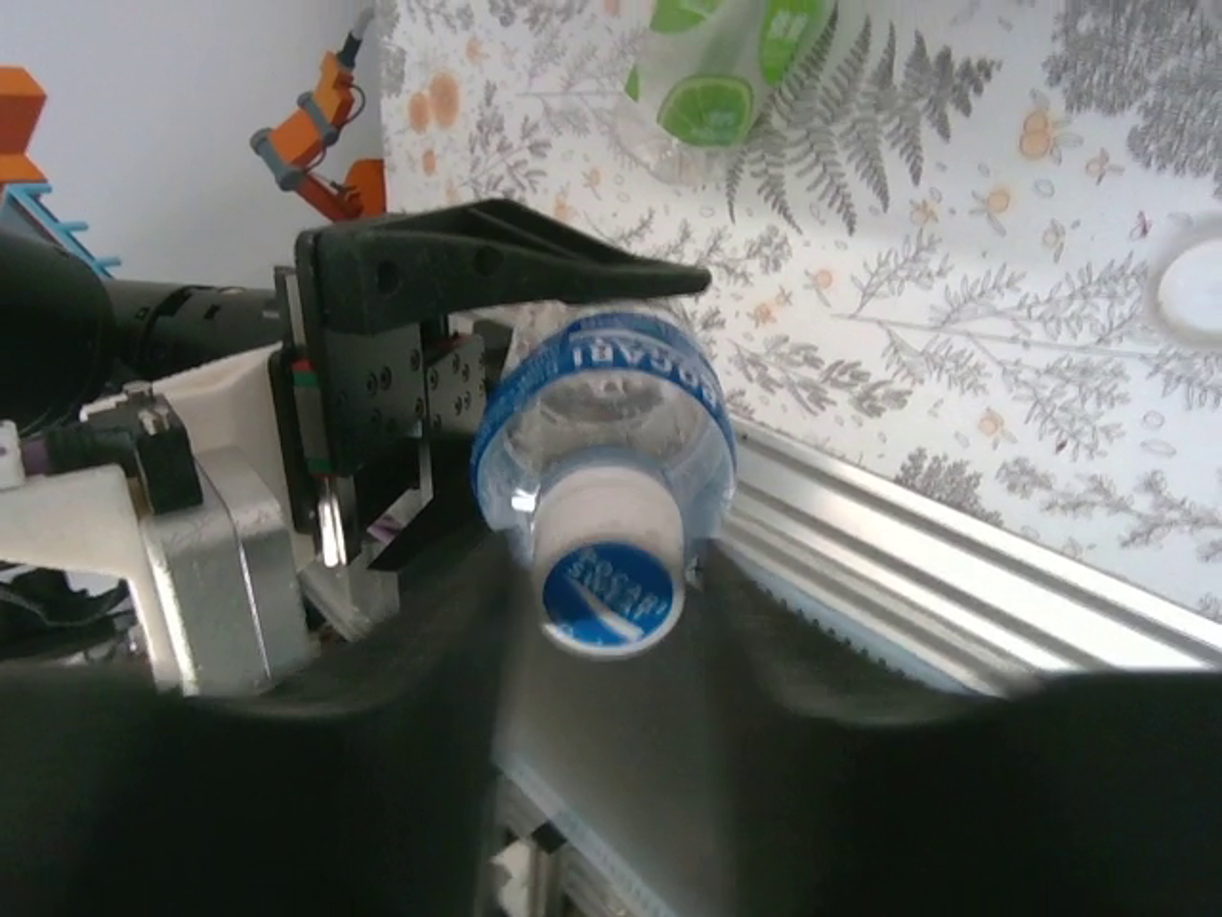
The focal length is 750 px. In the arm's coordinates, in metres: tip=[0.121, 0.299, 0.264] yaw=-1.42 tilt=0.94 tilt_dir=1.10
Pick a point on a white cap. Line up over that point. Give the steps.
White cap: pixel (1194, 297)
Where the gripper would land: (692, 515)
Error right in the image ≈ 0.035 m
Error up in the image ≈ 0.027 m
Image right, in the arm's axes = (cos(yaw), sin(yaw)) = (cos(-1.42), sin(-1.42)) = (0.150, -0.989)
Image up, in the arm's axes = (-sin(yaw), cos(yaw)) = (0.989, 0.150)
Move = error right * image right + error up * image up = 0.035 * (0.150, -0.989) + 0.027 * (0.989, 0.150) = (0.032, -0.031) m
Target = tip + move = (0.121, 0.299) + (0.032, -0.031) = (0.153, 0.268) m
Distance to move = sqrt(0.032^2 + (-0.031)^2) = 0.045 m
Already lined up (within 0.02 m)? 0.045 >= 0.02, so no
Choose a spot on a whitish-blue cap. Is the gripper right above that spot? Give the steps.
Whitish-blue cap: pixel (608, 574)
Where the gripper would land: (692, 515)
Error right in the image ≈ 0.011 m (as if seen from straight overhead; perspective puts the point's pixel left of the landing spot)
Error up in the image ≈ 0.004 m
Image right, in the arm's axes = (cos(yaw), sin(yaw)) = (cos(-1.42), sin(-1.42)) = (0.150, -0.989)
Image up, in the arm's axes = (-sin(yaw), cos(yaw)) = (0.989, 0.150)
Move = error right * image right + error up * image up = 0.011 * (0.150, -0.989) + 0.004 * (0.989, 0.150) = (0.006, -0.010) m
Target = tip + move = (0.121, 0.299) + (0.006, -0.010) = (0.127, 0.289) m
Distance to move = sqrt(0.006^2 + (-0.010)^2) = 0.012 m
Lined up (within 0.02 m)? 0.012 < 0.02, so yes
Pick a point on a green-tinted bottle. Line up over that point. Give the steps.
Green-tinted bottle: pixel (726, 77)
Where the gripper would land: (692, 515)
Error right in the image ≈ -0.147 m (as if seen from straight overhead; perspective puts the point's pixel right of the landing spot)
Error up in the image ≈ 0.107 m
Image right, in the arm's axes = (cos(yaw), sin(yaw)) = (cos(-1.42), sin(-1.42)) = (0.150, -0.989)
Image up, in the arm's axes = (-sin(yaw), cos(yaw)) = (0.989, 0.150)
Move = error right * image right + error up * image up = -0.147 * (0.150, -0.989) + 0.107 * (0.989, 0.150) = (0.084, 0.161) m
Target = tip + move = (0.121, 0.299) + (0.084, 0.161) = (0.205, 0.460) m
Distance to move = sqrt(0.084^2 + 0.161^2) = 0.182 m
Already lined up (within 0.02 m)? 0.182 >= 0.02, so no
